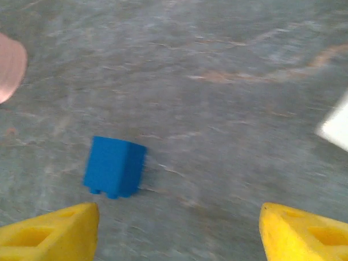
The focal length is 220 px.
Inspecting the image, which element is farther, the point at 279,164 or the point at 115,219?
the point at 115,219

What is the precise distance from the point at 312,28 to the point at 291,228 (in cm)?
15.9

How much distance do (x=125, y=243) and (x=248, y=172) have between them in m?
0.113

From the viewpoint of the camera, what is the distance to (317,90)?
154mm

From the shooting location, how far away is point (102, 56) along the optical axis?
9.21 inches

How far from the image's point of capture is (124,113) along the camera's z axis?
0.208 m

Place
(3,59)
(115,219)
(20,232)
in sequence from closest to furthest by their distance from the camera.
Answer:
(20,232), (115,219), (3,59)

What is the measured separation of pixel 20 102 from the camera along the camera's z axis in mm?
264

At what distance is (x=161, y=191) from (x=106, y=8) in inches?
8.12

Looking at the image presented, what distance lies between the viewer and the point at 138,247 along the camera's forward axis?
176 millimetres

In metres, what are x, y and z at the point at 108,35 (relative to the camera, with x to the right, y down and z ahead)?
(-0.070, -0.101, 0.238)

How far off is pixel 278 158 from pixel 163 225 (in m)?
0.099

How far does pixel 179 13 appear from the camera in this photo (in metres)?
0.211

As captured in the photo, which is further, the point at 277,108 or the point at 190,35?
the point at 190,35

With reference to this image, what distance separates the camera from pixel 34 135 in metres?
0.245

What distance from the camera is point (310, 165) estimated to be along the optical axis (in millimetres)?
146

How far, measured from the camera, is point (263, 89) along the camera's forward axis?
6.61 inches

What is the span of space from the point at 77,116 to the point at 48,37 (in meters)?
0.121

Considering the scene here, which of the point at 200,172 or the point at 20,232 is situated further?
the point at 200,172

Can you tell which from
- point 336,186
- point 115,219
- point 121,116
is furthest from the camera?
point 121,116

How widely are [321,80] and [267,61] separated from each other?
0.130 ft

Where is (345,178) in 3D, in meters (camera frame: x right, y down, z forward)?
(0.108, 0.030, 0.138)

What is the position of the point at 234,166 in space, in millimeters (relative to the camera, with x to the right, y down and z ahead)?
(45, 26, 163)
